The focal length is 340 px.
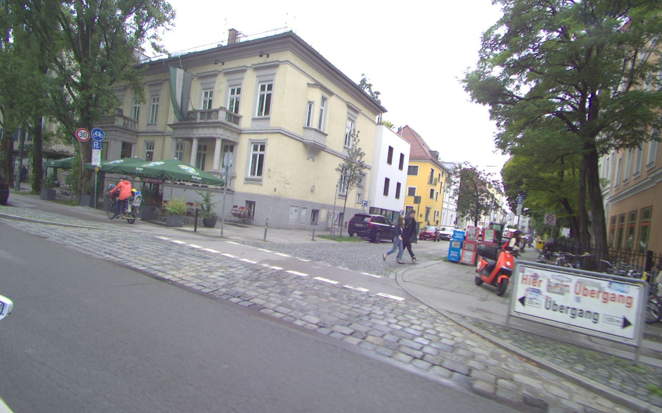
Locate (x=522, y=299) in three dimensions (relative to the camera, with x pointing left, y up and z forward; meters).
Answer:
(-2.78, -1.18, 4.97)

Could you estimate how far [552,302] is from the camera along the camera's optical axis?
4771 mm

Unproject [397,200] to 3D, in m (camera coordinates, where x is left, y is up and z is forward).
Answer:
(-7.27, 1.62, 37.91)

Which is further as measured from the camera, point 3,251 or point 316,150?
point 316,150

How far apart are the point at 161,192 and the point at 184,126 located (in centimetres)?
648

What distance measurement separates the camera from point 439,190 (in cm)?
5279

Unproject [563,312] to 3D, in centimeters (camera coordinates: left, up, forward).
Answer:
(-318, -129, 469)

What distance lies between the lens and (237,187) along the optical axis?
22.0 metres

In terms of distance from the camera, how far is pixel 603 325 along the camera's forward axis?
4.49m

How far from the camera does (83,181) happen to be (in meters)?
19.1

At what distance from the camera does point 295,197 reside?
72.4 feet

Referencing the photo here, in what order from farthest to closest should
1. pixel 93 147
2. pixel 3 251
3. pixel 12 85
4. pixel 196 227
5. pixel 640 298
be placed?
1. pixel 12 85
2. pixel 93 147
3. pixel 196 227
4. pixel 3 251
5. pixel 640 298

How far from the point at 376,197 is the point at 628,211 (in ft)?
60.7

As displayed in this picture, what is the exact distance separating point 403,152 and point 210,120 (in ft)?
74.8

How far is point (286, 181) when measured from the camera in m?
21.2

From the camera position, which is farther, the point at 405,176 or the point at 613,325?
the point at 405,176

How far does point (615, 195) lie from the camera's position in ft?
81.5

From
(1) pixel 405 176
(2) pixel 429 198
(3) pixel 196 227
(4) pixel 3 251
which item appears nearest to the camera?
(4) pixel 3 251

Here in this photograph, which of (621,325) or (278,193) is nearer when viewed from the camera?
(621,325)

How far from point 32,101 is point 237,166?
37.6ft

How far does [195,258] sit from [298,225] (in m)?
14.9

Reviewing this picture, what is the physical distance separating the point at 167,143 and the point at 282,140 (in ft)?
37.0

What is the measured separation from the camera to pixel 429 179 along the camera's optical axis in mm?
47430
